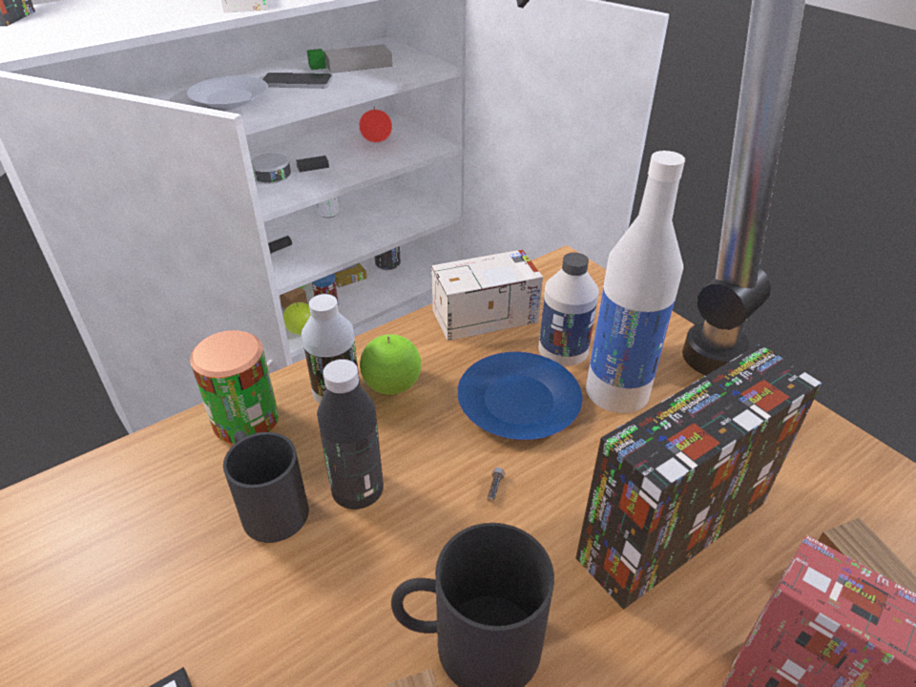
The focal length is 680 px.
| less depth (the point at (299,334) vs the bottle at pixel (326,341)) | The bottle at pixel (326,341). |
| distance camera to the point at (517,560) | 56.8 cm. |
| front-most of the point at (598,351), the point at (741,627) | The point at (741,627). |
| the bolt at pixel (494,486) depth | 70.4 cm. |
| the point at (612,559) z distance from camera | 59.5 cm. |
